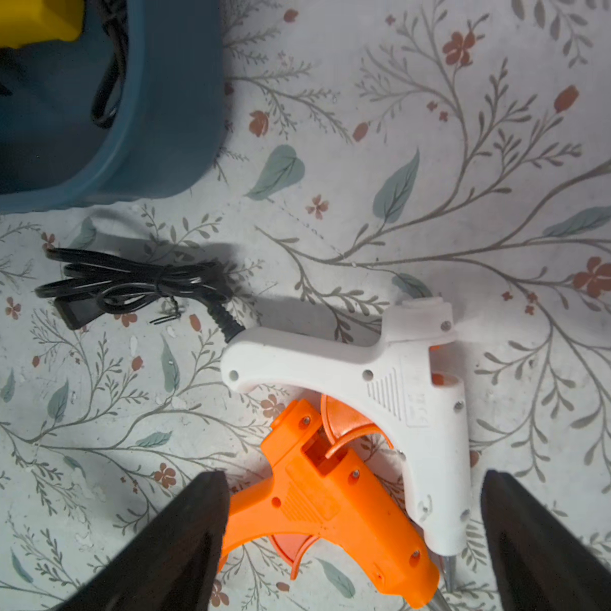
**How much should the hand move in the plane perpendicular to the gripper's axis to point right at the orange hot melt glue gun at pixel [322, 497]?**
left by 1.6 cm, down by 6.2 cm

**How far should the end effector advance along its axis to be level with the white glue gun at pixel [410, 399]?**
approximately 5.0 cm

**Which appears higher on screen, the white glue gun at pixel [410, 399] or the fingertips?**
the white glue gun at pixel [410, 399]

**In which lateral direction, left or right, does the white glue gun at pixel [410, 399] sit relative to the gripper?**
right

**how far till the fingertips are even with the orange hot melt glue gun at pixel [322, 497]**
approximately 4.2 cm

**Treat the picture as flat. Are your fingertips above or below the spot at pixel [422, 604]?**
above

